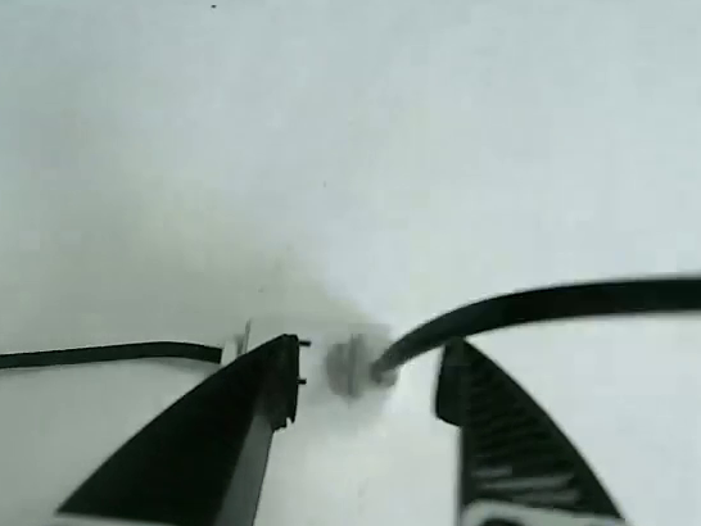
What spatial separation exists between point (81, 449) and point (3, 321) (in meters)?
0.05

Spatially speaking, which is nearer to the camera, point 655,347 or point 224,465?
point 224,465

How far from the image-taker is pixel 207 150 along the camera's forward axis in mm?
216

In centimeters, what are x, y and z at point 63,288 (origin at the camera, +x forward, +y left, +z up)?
(20.2, 10.1, -0.9)

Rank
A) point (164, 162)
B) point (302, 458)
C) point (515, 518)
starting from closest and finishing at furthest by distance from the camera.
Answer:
point (515, 518)
point (302, 458)
point (164, 162)

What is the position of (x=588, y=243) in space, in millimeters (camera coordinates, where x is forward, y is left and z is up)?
(207, -84, 7)

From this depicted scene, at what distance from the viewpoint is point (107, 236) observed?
0.21 meters

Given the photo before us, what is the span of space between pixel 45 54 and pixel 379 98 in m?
0.13

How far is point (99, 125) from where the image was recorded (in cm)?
21.8

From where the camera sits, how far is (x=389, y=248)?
0.21 metres

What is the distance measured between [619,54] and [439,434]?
159 mm

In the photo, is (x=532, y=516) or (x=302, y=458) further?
(x=302, y=458)

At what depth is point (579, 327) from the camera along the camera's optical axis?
0.656 feet

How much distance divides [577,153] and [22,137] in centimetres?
20.6

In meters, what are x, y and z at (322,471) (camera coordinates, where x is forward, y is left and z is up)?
(0.188, 0.009, -0.068)

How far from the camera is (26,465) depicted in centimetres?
18.8

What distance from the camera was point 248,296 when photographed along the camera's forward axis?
202mm

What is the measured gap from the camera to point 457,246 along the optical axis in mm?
207

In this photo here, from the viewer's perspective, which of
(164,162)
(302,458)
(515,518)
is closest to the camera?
(515,518)

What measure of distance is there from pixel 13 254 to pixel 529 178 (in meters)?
0.19

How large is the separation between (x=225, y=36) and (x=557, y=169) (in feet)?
0.45

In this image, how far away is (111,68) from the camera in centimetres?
22.4
